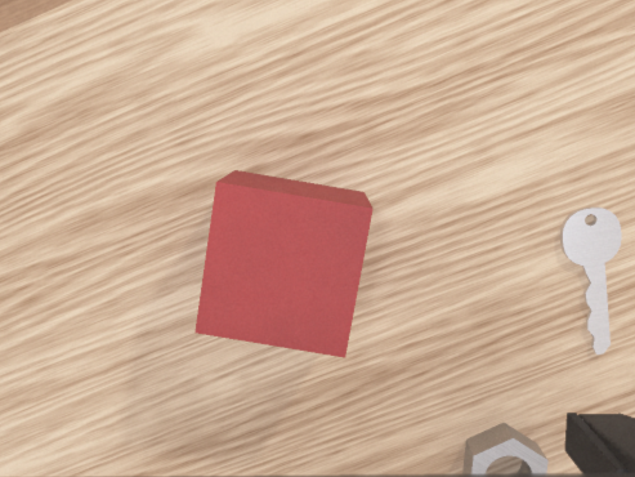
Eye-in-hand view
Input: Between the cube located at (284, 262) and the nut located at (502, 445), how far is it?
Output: Roughly 10.5 centimetres
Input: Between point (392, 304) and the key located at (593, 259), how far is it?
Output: Roughly 6.9 centimetres
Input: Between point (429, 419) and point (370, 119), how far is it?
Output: Roughly 10.8 centimetres
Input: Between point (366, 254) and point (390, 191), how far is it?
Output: Roughly 2.3 centimetres
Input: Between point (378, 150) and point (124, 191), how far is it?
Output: Roughly 8.7 centimetres
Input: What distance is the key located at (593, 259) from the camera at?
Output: Roughly 24.9 centimetres
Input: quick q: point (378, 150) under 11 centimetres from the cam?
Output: No
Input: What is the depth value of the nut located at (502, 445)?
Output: Roughly 24.9 centimetres
